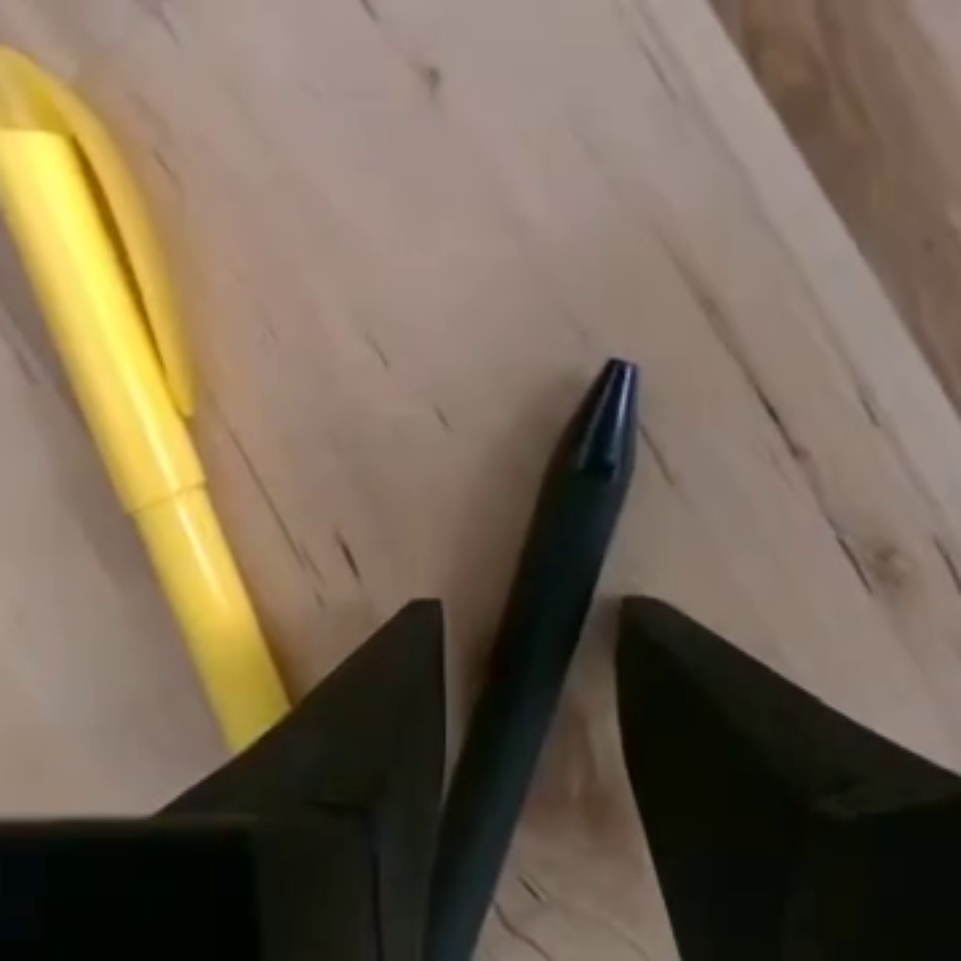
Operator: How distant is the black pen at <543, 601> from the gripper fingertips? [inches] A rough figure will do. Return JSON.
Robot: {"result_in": 1}
